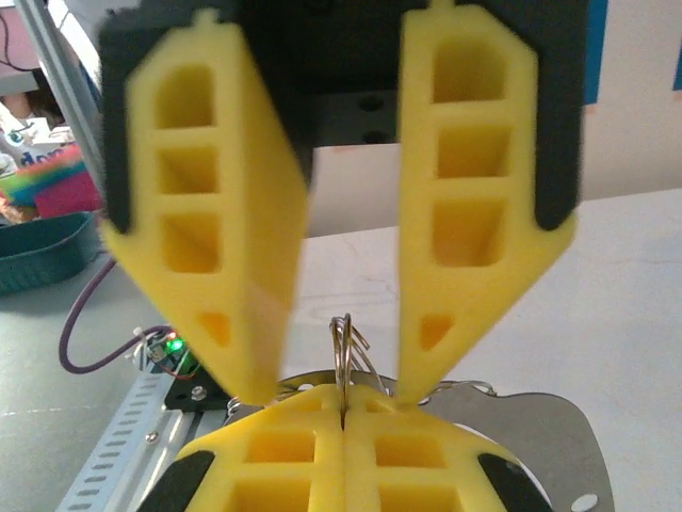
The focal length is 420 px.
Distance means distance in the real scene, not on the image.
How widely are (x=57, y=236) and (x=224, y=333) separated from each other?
32.71 inches

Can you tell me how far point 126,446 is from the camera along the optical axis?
1.158ft

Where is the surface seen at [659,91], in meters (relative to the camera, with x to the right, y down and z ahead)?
(0.477, -0.245, 0.618)

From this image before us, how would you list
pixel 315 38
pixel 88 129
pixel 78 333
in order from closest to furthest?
pixel 315 38, pixel 78 333, pixel 88 129

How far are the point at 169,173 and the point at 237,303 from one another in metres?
0.025

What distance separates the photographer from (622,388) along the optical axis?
325 mm

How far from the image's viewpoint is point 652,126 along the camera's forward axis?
25.22 inches

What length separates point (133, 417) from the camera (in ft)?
1.255

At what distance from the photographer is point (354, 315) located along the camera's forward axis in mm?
467

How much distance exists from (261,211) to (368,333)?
37.3cm

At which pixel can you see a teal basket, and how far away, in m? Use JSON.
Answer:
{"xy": [43, 251], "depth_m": 0.637}

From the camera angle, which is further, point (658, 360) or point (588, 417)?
point (658, 360)

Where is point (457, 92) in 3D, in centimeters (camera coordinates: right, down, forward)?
(2.0, -2.7, 6.9)

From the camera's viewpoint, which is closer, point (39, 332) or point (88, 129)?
point (39, 332)

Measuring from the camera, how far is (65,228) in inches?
29.04

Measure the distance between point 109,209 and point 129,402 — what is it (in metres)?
0.399

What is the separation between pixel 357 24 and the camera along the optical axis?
88 mm

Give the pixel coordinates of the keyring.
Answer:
(343, 341)

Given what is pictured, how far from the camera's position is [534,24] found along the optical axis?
60 mm
